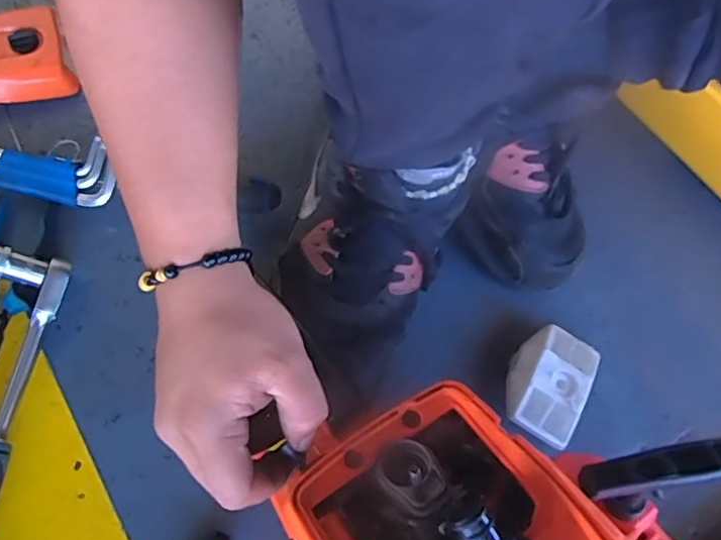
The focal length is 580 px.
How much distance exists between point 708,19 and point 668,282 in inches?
10.56

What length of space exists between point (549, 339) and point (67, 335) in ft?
1.245

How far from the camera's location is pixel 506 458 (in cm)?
30.2

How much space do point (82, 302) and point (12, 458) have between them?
0.413ft

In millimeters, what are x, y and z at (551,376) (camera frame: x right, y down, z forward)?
(141, 79, 461)

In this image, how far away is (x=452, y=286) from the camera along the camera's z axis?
517 mm

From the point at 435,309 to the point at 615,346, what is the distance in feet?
0.490

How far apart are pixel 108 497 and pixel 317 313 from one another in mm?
205

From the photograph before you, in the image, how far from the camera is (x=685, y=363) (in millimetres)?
522

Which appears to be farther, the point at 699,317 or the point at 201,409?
the point at 699,317

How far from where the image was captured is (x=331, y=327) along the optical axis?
410 millimetres

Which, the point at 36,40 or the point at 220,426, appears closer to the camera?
the point at 220,426

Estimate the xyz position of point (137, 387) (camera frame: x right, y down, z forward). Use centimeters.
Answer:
(-17.8, 9.3, 45.3)

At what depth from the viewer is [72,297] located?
0.458 metres

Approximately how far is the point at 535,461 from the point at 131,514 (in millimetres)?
291

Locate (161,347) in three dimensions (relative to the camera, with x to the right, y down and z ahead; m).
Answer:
(-0.108, 0.042, 0.309)

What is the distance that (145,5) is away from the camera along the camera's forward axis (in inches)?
10.57

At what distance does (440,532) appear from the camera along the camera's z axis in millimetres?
296

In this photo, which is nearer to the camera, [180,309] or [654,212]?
[180,309]

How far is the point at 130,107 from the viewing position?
0.919 feet

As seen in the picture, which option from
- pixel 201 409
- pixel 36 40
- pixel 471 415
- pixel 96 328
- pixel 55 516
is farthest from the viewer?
pixel 36 40

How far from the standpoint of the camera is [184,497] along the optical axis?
1.393ft

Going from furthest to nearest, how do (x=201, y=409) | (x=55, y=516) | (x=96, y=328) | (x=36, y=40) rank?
(x=36, y=40) > (x=96, y=328) > (x=55, y=516) > (x=201, y=409)
